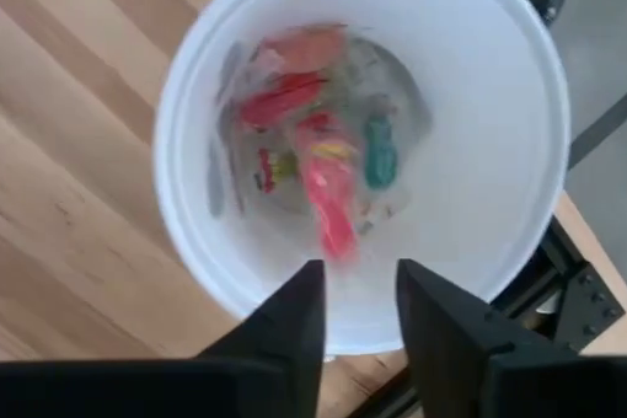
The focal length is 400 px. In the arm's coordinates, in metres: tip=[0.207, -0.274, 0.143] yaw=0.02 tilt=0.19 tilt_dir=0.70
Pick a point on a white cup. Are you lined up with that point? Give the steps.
White cup: pixel (505, 171)
Spot straight below the gripper: (323, 198)
Error right in the picture ≈ 0.068 m
Error up in the picture ≈ 0.021 m
Picture right, in the arm's axes = (cos(yaw), sin(yaw)) = (cos(0.02), sin(0.02)) = (1.000, 0.020)
Picture up, in the arm's axes = (-sin(yaw), cos(yaw)) = (-0.020, 1.000)
Move = error right × picture right + error up × picture up = 0.068 × (1.000, 0.020) + 0.021 × (-0.020, 1.000) = (0.068, 0.022) m
Goal = tip + move = (0.207, -0.274) + (0.068, 0.022) = (0.275, -0.252) m
Length of the move = √(0.068² + 0.022²) = 0.071 m
Lined up (within 0.02 m)? 0.071 ≥ 0.02, so no
